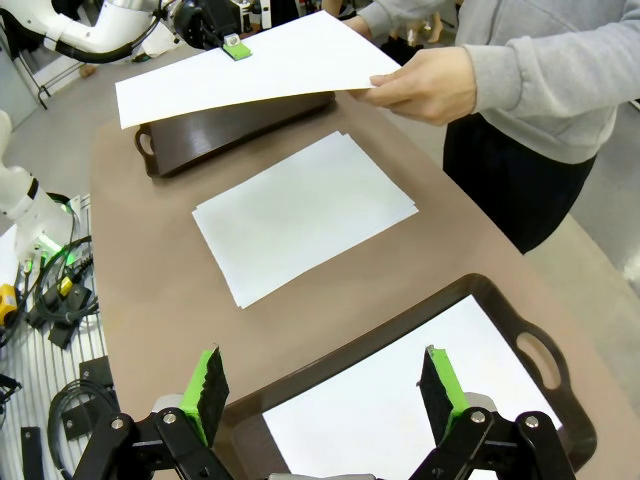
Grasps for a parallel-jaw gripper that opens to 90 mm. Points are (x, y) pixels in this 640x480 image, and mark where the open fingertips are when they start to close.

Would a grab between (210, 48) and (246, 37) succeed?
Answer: Yes

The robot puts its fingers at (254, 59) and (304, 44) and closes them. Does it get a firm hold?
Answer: No

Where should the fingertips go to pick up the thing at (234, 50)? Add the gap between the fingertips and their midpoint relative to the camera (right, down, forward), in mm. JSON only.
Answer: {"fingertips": [[213, 49], [243, 38]], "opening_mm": 42, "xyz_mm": [-117, -264, 394]}

